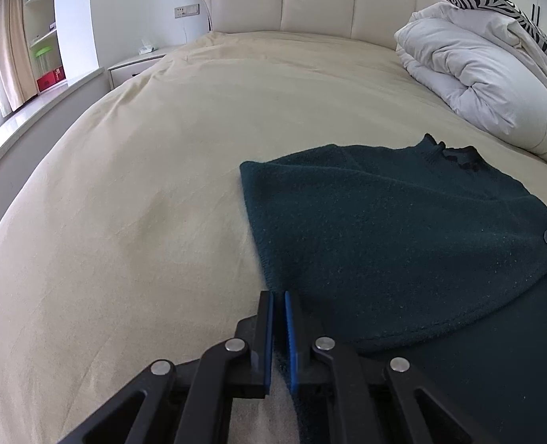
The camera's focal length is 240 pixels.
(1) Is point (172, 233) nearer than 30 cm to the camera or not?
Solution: yes
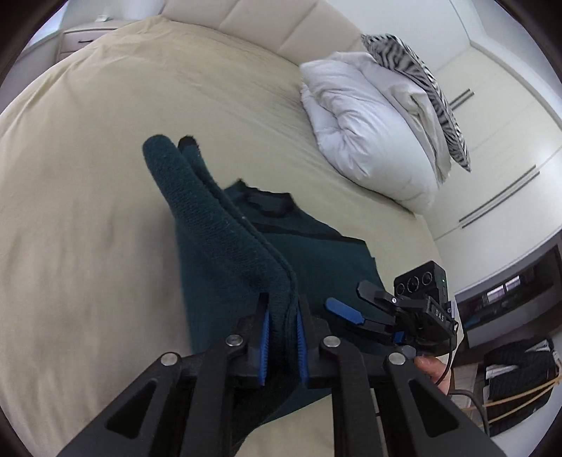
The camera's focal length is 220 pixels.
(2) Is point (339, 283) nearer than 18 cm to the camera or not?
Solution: no
